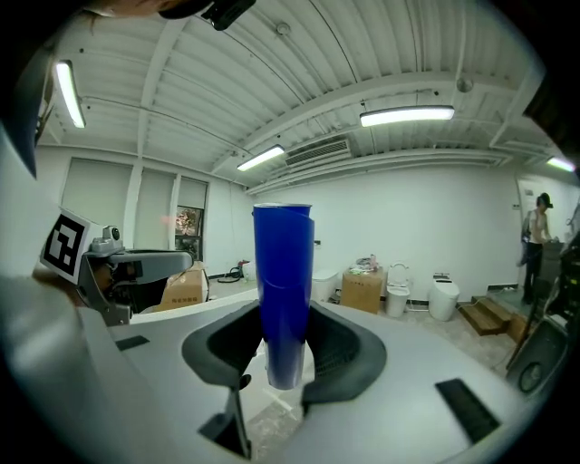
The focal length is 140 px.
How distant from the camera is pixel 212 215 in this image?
10.260ft

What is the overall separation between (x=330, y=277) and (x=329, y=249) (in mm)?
669

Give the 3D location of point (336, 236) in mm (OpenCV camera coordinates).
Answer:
(947, 72, 2648)

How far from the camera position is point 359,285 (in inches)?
65.18

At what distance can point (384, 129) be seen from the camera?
1.547m

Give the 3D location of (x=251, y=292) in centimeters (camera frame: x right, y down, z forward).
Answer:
(-38.9, 61.1, 133.5)

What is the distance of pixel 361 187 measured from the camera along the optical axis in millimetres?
2379

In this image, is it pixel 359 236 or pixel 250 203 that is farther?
pixel 250 203

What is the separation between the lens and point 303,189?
10.360 ft

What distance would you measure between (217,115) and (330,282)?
3.124 m

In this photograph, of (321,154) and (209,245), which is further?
(209,245)

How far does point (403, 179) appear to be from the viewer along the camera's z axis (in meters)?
1.911

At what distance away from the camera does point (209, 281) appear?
2.872 meters

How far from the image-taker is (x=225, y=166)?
2915mm

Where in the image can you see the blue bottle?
(283,294)

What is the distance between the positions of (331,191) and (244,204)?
245.7cm

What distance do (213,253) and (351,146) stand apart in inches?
148.39

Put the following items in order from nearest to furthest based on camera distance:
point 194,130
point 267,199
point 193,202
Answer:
point 194,130
point 193,202
point 267,199
